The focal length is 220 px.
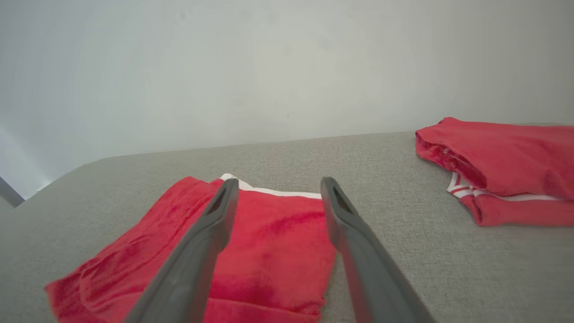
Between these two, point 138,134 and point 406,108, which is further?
point 138,134

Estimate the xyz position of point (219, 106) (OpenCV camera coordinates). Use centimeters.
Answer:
(-17.2, -18.5, 56.3)

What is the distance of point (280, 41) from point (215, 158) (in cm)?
27.9

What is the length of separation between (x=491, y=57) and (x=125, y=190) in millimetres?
697

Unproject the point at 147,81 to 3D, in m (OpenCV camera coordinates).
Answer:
(-0.363, -0.253, 0.566)

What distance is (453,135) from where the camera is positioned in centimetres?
26.1

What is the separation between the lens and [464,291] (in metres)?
0.148

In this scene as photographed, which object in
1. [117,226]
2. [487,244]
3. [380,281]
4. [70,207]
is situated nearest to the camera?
[380,281]

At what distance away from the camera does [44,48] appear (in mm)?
569

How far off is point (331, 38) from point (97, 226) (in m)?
0.504

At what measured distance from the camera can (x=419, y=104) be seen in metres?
0.464

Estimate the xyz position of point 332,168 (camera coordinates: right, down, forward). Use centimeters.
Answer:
(6.2, -1.4, 29.9)

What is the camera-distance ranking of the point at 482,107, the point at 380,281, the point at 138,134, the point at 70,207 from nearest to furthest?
1. the point at 380,281
2. the point at 70,207
3. the point at 482,107
4. the point at 138,134

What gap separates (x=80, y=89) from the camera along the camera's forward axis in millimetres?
624

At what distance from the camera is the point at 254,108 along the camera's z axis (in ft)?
1.798

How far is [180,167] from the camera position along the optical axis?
1.292 feet

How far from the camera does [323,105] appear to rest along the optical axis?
1.670ft

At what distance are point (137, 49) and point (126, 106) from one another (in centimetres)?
17.6

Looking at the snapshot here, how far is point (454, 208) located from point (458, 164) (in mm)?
50

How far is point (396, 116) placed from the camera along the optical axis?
48.8cm

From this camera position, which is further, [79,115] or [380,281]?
[79,115]

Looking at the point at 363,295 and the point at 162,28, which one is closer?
the point at 363,295

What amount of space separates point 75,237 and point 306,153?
0.338 meters
